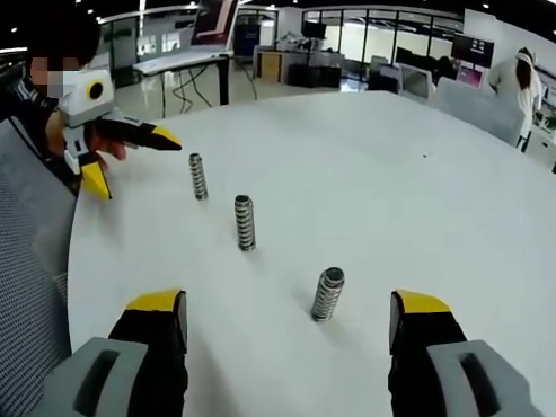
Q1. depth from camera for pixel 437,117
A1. 74.3 cm

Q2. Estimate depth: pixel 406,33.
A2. 357.7 cm

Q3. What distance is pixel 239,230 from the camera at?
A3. 21.5 cm

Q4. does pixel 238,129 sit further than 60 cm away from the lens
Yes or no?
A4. no

